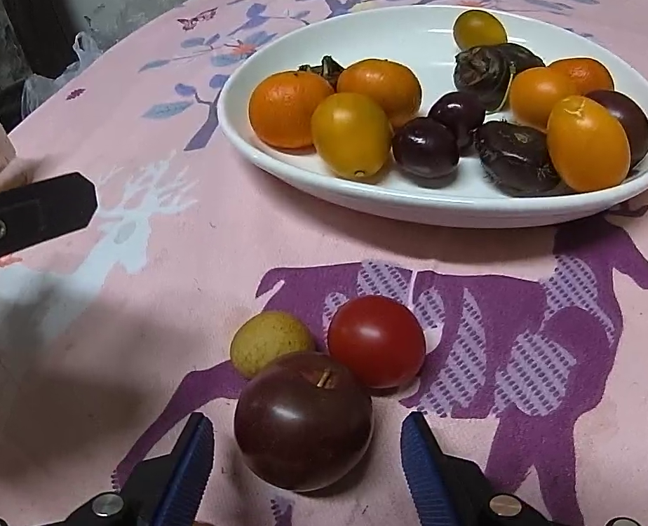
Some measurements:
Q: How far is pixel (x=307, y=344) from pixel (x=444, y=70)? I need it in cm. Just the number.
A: 22.7
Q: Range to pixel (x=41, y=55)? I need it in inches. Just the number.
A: 46.7
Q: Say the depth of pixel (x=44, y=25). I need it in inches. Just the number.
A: 44.8
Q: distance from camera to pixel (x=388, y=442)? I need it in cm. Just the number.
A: 12.5
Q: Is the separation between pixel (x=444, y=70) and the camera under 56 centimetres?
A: yes
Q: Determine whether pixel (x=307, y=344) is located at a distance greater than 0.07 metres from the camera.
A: yes
